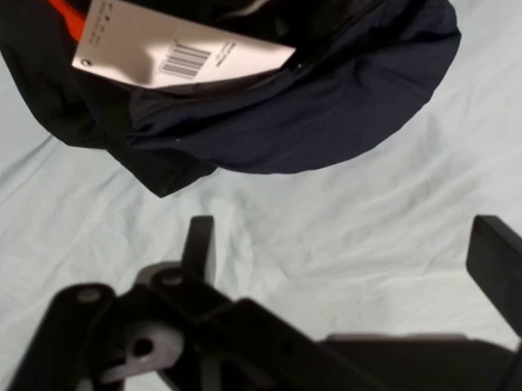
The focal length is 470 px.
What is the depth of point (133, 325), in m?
0.111
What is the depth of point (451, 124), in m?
0.484
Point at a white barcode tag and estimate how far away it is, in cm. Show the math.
Pixel: (149, 49)
Edge pixels: (83, 30), (247, 76)
Apparent size = √((247 - 83)² + (76 - 30)²) = 170 px
Real size ≈ 8.4 cm
Depth = focal length × real size / apparent size = 470 × 8.4 / 170 = 23.2 cm
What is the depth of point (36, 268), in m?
0.540
